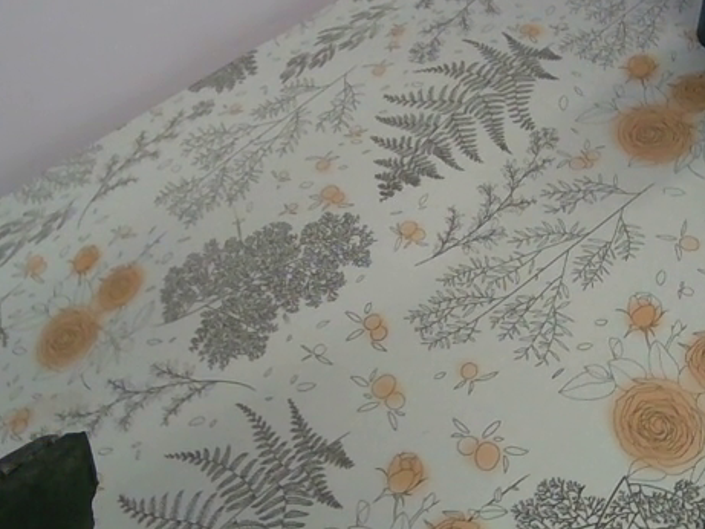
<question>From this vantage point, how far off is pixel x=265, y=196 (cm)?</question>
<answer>42.3 cm</answer>
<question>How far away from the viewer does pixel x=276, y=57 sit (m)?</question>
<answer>0.495 m</answer>
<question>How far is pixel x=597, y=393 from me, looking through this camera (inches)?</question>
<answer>11.9 in</answer>
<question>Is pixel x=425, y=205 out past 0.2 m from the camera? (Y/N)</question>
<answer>Y</answer>
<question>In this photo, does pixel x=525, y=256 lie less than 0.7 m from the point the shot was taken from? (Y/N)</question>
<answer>Y</answer>
